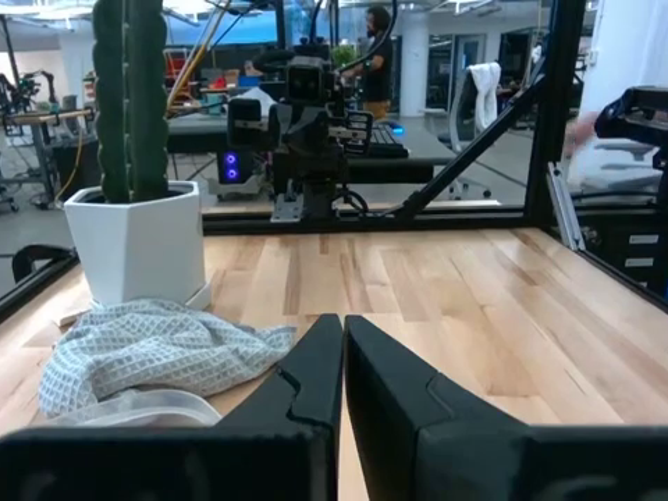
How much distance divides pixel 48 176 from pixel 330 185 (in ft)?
11.039

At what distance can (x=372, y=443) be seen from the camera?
7.8cm

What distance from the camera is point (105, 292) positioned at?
43.2 centimetres

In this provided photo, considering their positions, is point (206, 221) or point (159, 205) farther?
point (206, 221)

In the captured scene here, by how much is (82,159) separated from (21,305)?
10.566 ft

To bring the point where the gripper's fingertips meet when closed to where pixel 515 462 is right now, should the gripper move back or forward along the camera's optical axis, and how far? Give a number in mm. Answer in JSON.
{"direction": "back", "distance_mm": 73}

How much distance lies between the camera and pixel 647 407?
352 millimetres

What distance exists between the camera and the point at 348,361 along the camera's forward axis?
9.1 centimetres

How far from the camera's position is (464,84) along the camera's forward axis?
132.46 inches

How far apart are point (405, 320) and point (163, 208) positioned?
27.3 cm

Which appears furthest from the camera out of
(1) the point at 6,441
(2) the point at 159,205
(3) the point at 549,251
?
(3) the point at 549,251

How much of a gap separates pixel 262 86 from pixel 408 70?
3.808 m

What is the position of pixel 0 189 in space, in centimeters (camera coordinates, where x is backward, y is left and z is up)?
(-328.4, 258.3, 47.1)

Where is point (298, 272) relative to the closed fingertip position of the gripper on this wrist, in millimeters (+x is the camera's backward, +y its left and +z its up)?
(-491, 50, -9)

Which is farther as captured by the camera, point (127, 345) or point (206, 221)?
point (206, 221)

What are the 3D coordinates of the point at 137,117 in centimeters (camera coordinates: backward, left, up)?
(-40.3, 18.2, 12.3)

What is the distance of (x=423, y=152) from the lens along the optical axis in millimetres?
1116

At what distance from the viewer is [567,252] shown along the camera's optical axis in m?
0.659

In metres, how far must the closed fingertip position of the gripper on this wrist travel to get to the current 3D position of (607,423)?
0.316

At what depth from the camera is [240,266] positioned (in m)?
0.616

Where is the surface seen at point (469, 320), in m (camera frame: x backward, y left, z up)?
(-0.488, -0.142, -0.074)

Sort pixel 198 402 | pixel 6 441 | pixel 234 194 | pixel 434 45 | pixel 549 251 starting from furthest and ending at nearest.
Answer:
pixel 434 45 > pixel 234 194 > pixel 549 251 > pixel 198 402 > pixel 6 441

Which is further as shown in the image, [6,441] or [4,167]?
[4,167]

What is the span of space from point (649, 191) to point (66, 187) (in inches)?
139.60

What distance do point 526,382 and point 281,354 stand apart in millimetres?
208

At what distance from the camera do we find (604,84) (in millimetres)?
3420

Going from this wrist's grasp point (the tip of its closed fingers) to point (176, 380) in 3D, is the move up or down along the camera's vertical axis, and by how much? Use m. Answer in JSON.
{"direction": "down", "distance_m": 0.082}
